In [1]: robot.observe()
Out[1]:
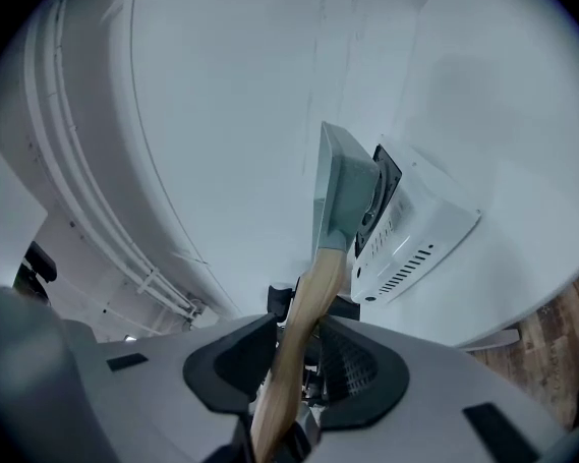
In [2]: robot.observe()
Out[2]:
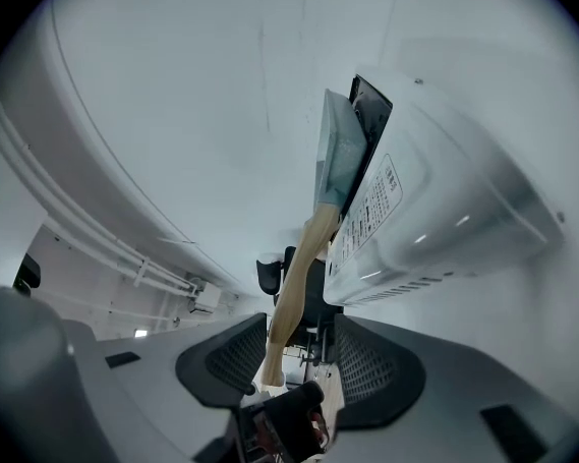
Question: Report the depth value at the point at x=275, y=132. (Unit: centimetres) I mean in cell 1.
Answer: 59.3

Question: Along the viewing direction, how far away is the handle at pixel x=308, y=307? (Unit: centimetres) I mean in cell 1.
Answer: 9.9

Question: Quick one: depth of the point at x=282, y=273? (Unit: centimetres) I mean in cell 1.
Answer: 132.3

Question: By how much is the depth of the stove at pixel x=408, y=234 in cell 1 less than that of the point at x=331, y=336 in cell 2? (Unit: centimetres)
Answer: 82.0

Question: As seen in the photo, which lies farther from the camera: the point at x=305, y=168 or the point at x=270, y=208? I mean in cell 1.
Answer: point at x=270, y=208

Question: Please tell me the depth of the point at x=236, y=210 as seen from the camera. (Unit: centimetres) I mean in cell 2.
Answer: 97.1

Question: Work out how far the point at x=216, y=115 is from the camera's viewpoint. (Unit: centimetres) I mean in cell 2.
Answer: 47.5

